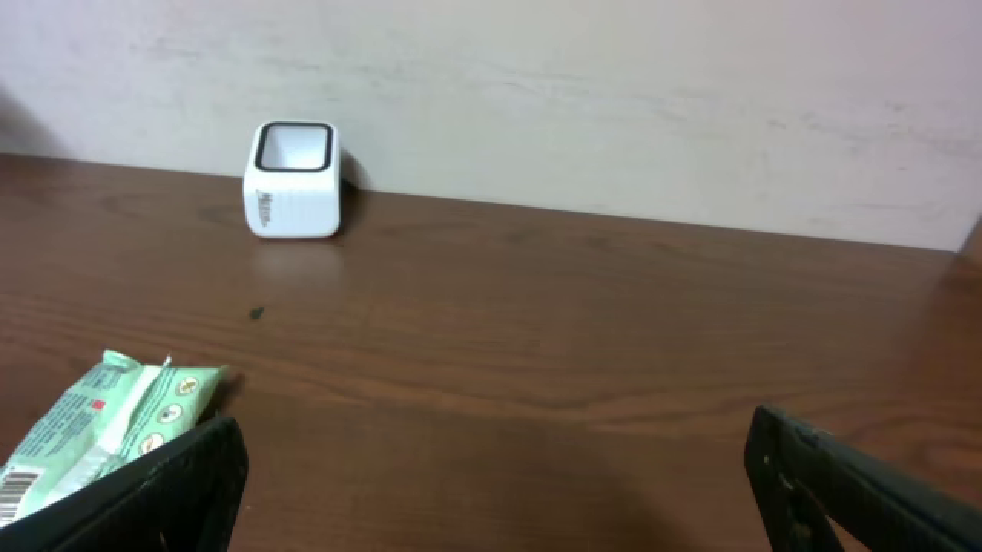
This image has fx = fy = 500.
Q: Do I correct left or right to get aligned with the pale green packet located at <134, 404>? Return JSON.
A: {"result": "left"}
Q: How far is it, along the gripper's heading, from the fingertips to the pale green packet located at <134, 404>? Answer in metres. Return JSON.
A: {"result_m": 0.141}
